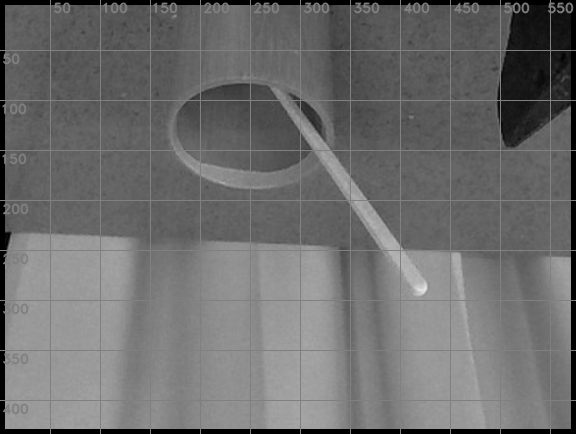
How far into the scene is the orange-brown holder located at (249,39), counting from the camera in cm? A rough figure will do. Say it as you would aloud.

thirty-one centimetres

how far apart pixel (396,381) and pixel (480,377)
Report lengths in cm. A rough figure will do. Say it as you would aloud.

eight centimetres

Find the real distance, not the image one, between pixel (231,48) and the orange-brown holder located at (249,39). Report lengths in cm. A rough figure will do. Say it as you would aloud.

one centimetre

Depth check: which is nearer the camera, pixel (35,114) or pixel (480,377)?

pixel (35,114)

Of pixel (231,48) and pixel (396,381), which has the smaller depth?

pixel (231,48)

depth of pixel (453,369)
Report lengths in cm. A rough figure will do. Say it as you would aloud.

fifty-eight centimetres

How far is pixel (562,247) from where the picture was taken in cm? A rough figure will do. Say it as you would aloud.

sixty-seven centimetres

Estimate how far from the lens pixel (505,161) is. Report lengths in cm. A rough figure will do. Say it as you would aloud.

fifty-five centimetres

